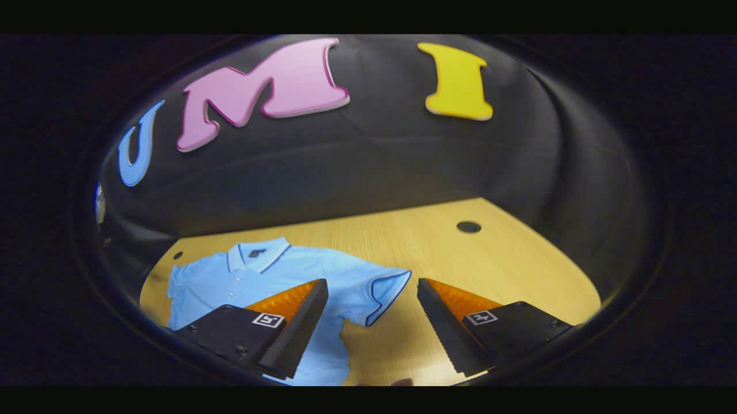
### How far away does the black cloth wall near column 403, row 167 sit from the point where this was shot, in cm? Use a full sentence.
The z-distance from the camera to the black cloth wall near column 403, row 167 is 37.2 centimeters.

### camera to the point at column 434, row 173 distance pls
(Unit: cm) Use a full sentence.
From the lens, the point at column 434, row 173 is about 39.7 centimeters away.

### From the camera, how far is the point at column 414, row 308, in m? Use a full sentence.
The distance between the lens and the point at column 414, row 308 is 0.192 meters.

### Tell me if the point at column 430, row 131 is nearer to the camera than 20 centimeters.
Nope

